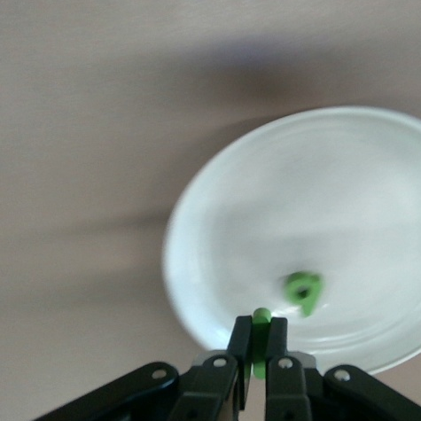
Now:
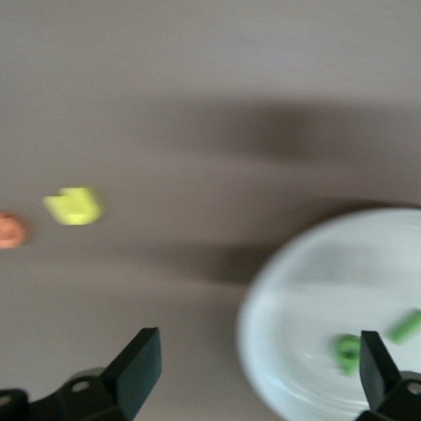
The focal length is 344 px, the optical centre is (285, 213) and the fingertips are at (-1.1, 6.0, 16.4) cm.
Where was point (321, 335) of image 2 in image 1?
[266, 282]
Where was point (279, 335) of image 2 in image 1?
[220, 293]
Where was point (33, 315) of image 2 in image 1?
out of view
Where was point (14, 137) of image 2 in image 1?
out of view
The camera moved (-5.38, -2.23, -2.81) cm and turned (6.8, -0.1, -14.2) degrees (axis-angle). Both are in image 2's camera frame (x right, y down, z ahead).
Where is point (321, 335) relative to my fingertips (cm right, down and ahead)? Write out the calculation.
Same point in image 1: (266, 282)
Lens distortion: small
Without the rotation = (266, 282) rotated by (-6.8, 0.1, 14.2) degrees = (244, 318)
Parallax in x = 244 − 321 = -77 px
Pixels from centre = 244 − 285 = -41 px
Depth = (focal length × move right − pixels from centre × move ahead) / parallax = (344 × (-5.38) − (-41) × (-2.81)) / (-77) = (-1850.72 − 115.21) / (-77) = -1965.93 / (-77) = 25.5 cm
Right of the camera = (x − centre x) × depth / focal length = (321 − 285) × 25.5 / 344 = 2.7 cm
Down from the camera = (y − centre y) × depth / focal length = (335 − 213) × 25.5 / 344 = 9.0 cm
Offset = (right, down, depth) − fingertips = (2.7, 9.0, 25.5) − (-1.1, 6.0, 16.4) = (3.8, 3.0, 9.1) cm
Between the fingers? no
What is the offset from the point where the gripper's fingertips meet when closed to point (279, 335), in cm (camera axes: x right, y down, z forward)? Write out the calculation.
Same point in image 1: (220, 293)
Lens distortion: small
Without the rotation = (220, 293) rotated by (-6.8, 0.1, 14.2) degrees = (195, 318)
Parallax in x = 195 − 279 = -84 px
Pixels from centre = 195 − 285 = -90 px
Depth = (focal length × move right − pixels from centre × move ahead) / parallax = (344 × (-5.38) − (-90) × (-2.81)) / (-84) = (-1850.72 − 252.9) / (-84) = -2103.62 / (-84) = 25.0 cm
Right of the camera = (x − centre x) × depth / focal length = (279 − 285) × 25.0 / 344 = -0.4 cm
Down from the camera = (y − centre y) × depth / focal length = (335 − 213) × 25.0 / 344 = 8.9 cm
Offset = (right, down, depth) − fingertips = (-0.4, 8.9, 25.0) − (-1.1, 6.0, 16.4) = (0.7, 2.9, 8.6) cm
Between the fingers? no
